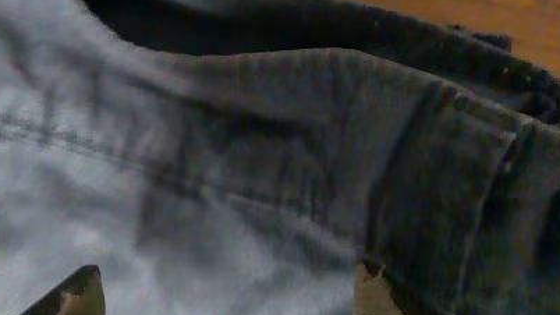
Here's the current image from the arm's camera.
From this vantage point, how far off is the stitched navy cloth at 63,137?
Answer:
106 mm
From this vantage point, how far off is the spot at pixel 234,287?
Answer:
114 mm
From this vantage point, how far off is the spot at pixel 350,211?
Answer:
109 mm
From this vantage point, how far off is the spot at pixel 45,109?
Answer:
104 mm
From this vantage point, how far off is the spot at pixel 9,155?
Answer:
108 mm
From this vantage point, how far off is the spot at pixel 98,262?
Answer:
113 mm
